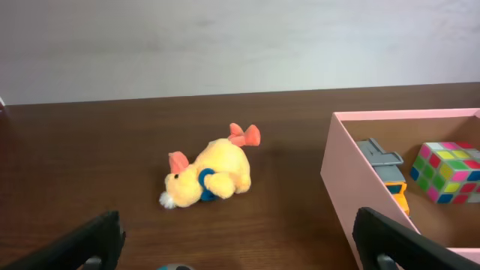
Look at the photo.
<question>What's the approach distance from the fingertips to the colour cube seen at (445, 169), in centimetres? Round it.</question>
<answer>17 cm</answer>
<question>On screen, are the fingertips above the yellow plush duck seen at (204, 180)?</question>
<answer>no</answer>
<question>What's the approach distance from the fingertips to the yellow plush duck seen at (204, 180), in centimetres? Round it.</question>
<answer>17 cm</answer>
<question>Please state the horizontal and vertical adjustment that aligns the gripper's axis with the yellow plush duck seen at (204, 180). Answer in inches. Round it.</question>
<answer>left by 2 in, then down by 4 in</answer>
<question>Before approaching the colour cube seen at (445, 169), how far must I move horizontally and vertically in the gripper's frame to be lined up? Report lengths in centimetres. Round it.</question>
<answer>right by 25 cm, then down by 9 cm</answer>
